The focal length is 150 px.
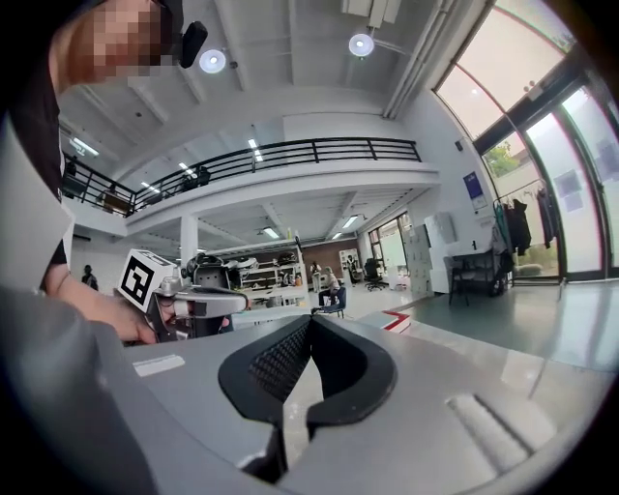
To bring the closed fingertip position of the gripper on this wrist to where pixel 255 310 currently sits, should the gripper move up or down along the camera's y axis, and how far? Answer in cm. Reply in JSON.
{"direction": "down", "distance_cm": 126.8}

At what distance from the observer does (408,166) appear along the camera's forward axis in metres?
2.445

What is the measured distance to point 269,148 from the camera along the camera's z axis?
2.731 metres

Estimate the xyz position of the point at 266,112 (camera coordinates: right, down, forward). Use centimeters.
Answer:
(-118.0, -343.1, 295.9)

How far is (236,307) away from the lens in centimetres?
19.7

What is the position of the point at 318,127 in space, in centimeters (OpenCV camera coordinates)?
(17.3, -286.8, 302.5)

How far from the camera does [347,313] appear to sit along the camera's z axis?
341.4 centimetres

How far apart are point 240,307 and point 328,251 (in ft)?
20.742

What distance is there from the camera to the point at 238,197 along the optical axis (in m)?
2.299

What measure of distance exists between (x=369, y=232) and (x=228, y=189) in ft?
17.577

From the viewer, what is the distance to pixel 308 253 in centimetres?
644.4

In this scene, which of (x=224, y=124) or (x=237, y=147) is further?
(x=237, y=147)

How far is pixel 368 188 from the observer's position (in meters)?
2.559

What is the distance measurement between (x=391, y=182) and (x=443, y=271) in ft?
6.843

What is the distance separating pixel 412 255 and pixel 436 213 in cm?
129.2

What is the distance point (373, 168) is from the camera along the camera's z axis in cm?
240.9

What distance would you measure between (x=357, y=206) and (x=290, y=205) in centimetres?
194.8

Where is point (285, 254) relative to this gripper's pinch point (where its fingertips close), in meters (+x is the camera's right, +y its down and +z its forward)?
(-0.437, 0.137, 2.369)

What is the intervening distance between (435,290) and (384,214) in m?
3.091

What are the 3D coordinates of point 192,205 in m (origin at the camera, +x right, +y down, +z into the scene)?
(-2.232, -0.721, 2.256)

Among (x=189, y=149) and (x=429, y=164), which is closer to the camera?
(x=429, y=164)

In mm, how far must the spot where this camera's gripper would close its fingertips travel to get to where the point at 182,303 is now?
190

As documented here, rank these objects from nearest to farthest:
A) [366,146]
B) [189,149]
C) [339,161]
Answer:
[339,161], [366,146], [189,149]

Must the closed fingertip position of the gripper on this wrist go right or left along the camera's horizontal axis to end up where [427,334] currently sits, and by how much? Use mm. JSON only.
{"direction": "right", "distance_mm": 484}

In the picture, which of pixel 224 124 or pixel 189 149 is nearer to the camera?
pixel 224 124

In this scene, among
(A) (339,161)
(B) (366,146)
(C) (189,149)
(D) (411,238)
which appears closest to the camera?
(A) (339,161)

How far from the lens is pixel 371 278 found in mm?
5660
